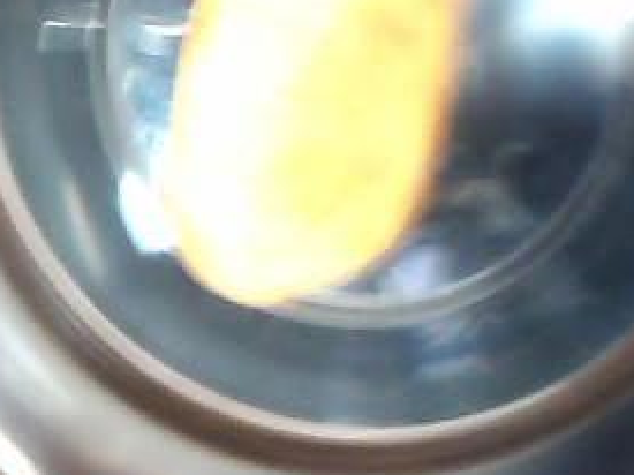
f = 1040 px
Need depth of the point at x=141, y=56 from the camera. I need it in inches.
Looks like 9.7 in.
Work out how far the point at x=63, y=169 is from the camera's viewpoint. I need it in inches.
Its depth is about 9.6 in.
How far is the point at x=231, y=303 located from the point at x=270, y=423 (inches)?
roughly 1.1 in
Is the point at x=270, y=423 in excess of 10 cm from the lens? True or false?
true
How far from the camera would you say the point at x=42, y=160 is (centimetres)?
That's 24.1 cm.
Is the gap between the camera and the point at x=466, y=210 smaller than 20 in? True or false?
true
